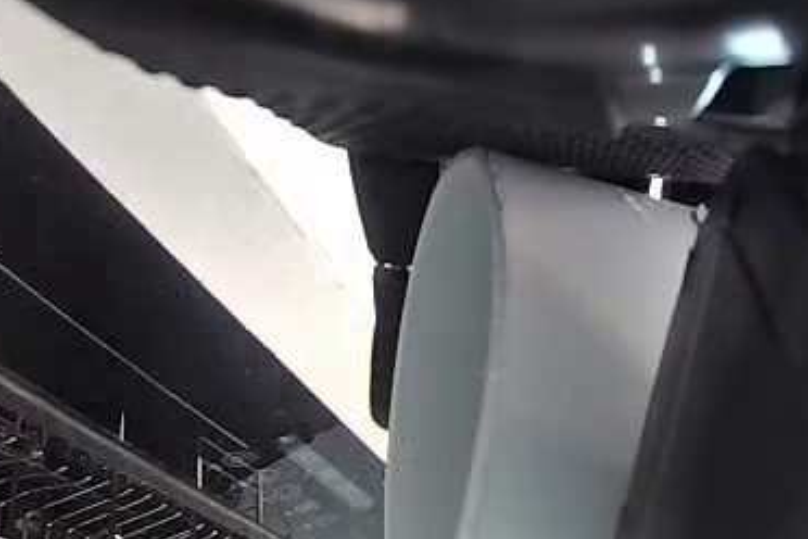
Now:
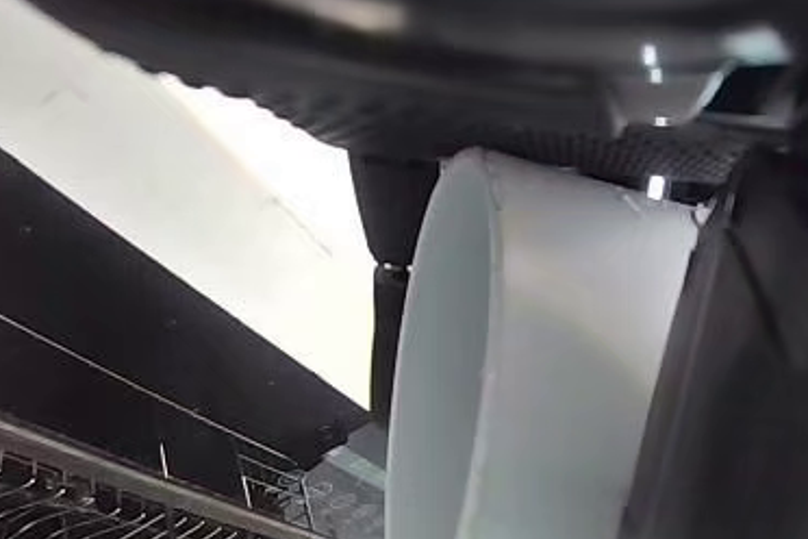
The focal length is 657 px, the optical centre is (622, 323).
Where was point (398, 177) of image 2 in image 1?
on the gripper
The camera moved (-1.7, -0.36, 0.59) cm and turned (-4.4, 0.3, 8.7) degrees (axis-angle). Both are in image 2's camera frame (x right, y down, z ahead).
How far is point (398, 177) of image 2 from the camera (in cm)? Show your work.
Same point in image 1: it moves with the camera, so can't triangulate
Estimated depth ≈ 12.3 cm
